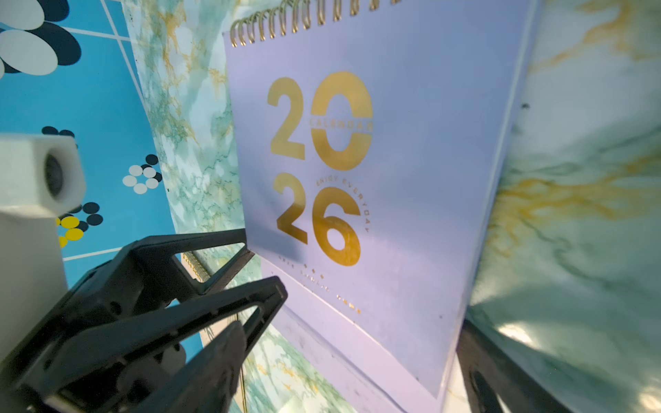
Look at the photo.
Tell me if pixel (x=549, y=75) is beyond 12 cm from the camera. Write 1 for yes and 0 for no.
0

pixel (x=581, y=234) vs pixel (x=316, y=212), which is further away
Pixel (x=316, y=212).

Seen from the camera, which is farther off, pixel (x=100, y=210) or pixel (x=277, y=156)?
Pixel (x=100, y=210).

